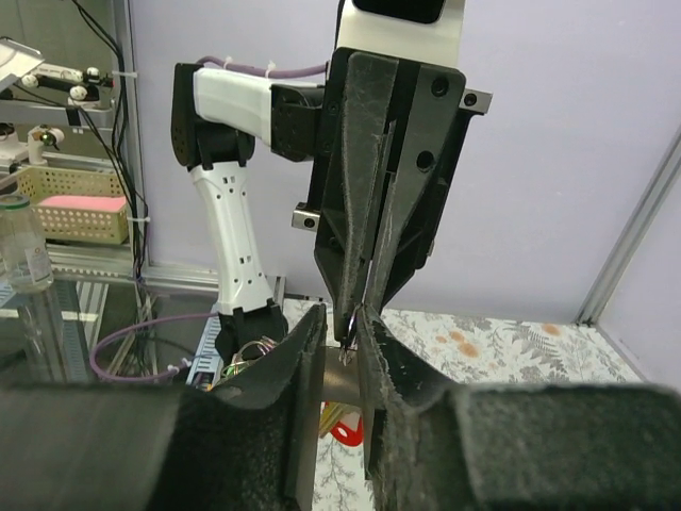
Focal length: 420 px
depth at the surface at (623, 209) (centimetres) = 86.0
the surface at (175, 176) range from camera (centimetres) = 77.2
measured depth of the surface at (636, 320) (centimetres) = 86.2
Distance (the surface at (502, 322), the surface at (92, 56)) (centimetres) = 210.1
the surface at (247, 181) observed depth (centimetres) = 78.9
